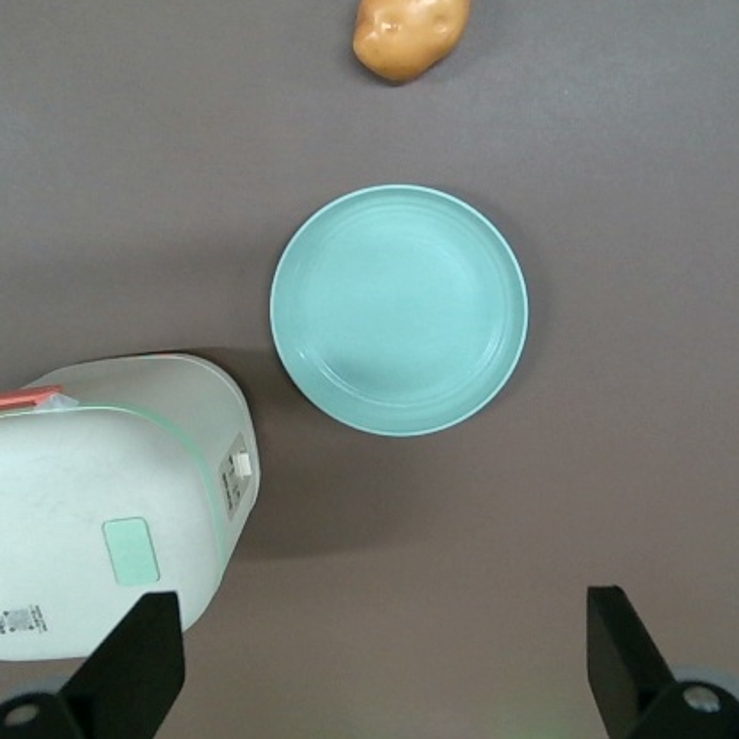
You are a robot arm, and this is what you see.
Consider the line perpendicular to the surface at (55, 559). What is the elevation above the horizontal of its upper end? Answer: roughly 88 degrees
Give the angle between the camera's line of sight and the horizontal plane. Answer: roughly 72 degrees
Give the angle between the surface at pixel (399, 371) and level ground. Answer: roughly 1 degree
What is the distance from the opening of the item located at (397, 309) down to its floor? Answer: roughly 1.8 cm
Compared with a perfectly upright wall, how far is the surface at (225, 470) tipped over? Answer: roughly 3 degrees
